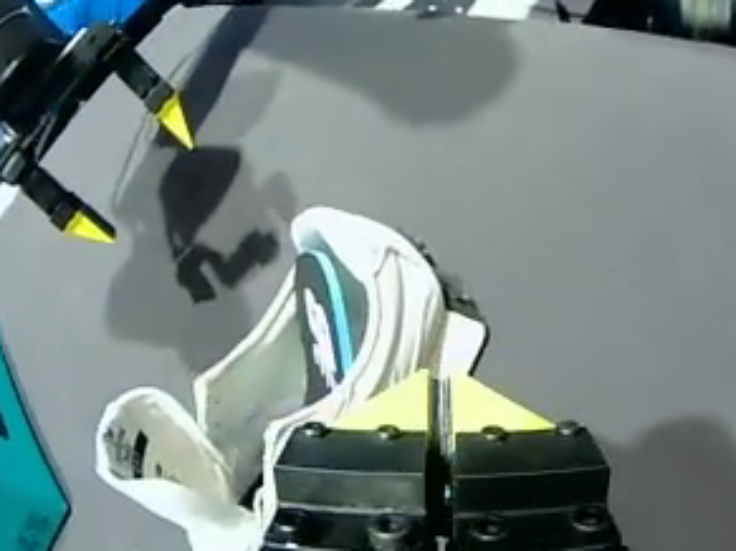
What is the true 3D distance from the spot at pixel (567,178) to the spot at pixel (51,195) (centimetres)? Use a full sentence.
The spot at pixel (567,178) and the spot at pixel (51,195) sit about 36.4 centimetres from each other.
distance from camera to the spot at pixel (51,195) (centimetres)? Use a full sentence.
From the viewpoint of this photo, the spot at pixel (51,195) is 33.2 centimetres away.
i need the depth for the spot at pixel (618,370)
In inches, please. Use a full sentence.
The depth of the spot at pixel (618,370) is 10.7 inches.
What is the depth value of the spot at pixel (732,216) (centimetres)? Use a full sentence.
The range from the camera to the spot at pixel (732,216) is 27.1 centimetres.
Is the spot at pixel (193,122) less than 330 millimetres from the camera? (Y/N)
N
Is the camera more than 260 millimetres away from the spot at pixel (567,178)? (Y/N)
Y
